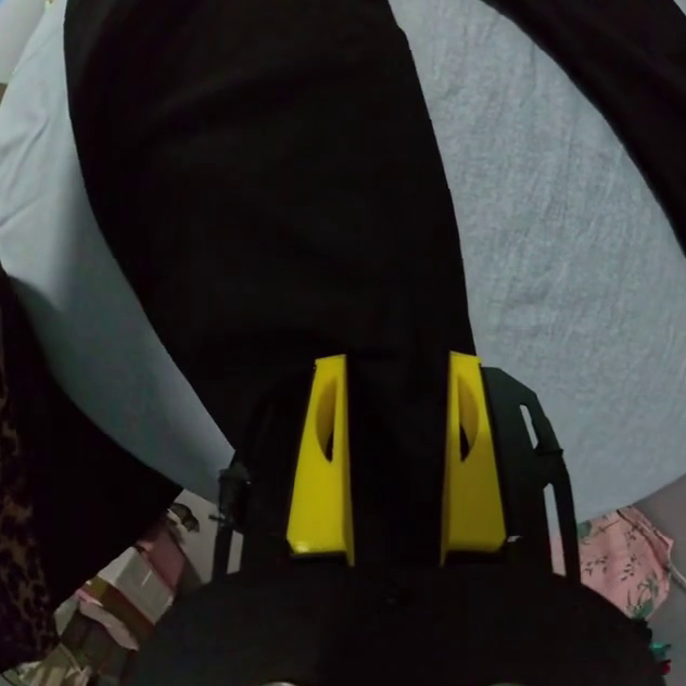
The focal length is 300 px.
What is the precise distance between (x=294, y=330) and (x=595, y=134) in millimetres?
243

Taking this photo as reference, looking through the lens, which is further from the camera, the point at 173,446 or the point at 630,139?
the point at 173,446

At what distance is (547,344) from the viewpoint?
17.4 centimetres

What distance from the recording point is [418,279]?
17.3 centimetres

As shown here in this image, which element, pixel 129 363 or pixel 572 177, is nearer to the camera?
pixel 572 177

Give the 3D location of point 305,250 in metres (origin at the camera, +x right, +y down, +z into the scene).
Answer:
(-0.023, -0.055, 0.178)

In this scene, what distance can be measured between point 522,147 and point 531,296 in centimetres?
9.7

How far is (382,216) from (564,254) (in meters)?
0.119

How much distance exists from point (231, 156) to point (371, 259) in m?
0.112

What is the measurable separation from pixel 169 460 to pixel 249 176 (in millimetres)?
243

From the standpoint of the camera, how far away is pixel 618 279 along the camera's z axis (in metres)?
0.153

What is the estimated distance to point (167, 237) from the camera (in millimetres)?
189

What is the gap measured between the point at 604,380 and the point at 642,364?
0.041 m

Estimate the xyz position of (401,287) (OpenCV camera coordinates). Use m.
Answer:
(0.033, -0.033, 0.175)

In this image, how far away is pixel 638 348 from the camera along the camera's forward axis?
0.161m

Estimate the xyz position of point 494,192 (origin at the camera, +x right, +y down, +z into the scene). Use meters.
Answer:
(0.087, -0.093, 0.157)

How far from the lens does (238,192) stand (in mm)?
175

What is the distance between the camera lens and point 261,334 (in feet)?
0.644

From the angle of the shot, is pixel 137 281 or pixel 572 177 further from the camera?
pixel 137 281

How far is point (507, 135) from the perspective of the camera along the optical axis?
0.479 ft

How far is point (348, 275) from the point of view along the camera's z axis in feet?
0.584
